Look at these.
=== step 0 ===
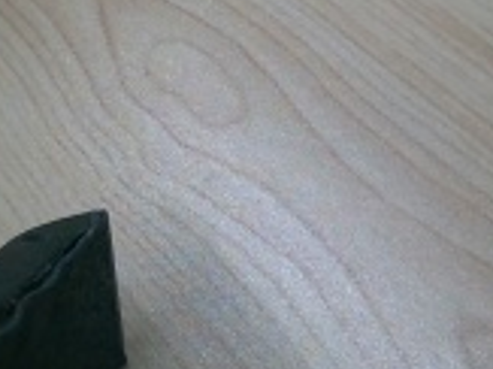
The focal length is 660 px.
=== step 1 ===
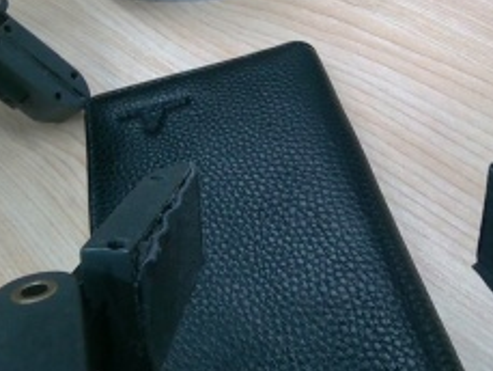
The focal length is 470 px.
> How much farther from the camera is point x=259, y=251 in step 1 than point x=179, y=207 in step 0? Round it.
3 centimetres
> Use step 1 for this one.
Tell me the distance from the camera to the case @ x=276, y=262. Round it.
about 14 centimetres
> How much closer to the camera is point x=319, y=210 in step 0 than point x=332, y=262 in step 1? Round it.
3 centimetres
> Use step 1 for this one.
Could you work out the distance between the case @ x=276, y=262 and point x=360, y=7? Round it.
about 14 centimetres
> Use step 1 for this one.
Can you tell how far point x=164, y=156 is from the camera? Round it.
about 17 centimetres
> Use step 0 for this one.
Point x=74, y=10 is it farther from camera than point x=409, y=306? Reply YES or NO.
YES
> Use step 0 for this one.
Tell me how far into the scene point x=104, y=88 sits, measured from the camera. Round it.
about 13 centimetres
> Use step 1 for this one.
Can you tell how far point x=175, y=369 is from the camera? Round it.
about 13 centimetres
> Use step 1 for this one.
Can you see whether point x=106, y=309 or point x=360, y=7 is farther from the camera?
point x=360, y=7
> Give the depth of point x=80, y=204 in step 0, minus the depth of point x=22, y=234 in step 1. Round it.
-6 centimetres
